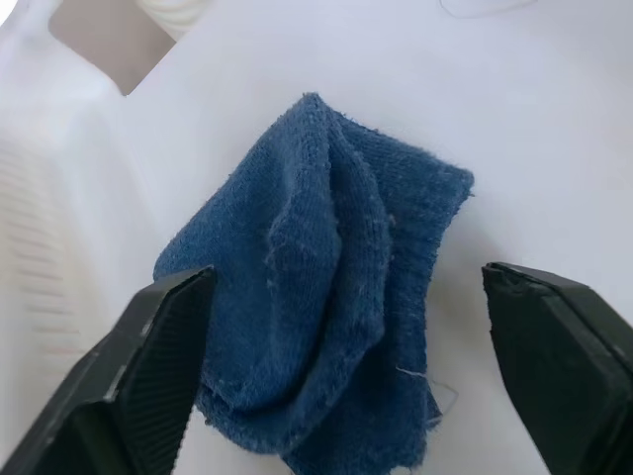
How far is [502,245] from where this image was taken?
0.12 m

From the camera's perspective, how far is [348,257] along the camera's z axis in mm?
99

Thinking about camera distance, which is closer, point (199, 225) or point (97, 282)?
point (199, 225)

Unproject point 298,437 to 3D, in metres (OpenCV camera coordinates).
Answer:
(-0.003, 0.047, 0.091)

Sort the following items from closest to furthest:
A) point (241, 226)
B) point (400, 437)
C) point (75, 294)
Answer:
point (400, 437), point (241, 226), point (75, 294)

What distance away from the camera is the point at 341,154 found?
0.11 m

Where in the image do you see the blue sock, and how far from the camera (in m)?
(316, 287), 0.094 m

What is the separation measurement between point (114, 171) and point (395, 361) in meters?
0.21

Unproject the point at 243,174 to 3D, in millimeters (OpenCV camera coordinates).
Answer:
(-23, -21, 130)

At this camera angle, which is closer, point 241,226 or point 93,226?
point 241,226

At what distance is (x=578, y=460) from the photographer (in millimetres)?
63

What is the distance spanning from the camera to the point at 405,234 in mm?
109

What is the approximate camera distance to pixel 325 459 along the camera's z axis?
0.10 meters

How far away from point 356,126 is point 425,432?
9.1cm

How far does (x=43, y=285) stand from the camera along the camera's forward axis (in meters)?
0.18

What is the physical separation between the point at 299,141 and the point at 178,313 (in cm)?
5.9

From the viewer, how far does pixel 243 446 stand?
98 mm

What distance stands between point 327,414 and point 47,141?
231mm
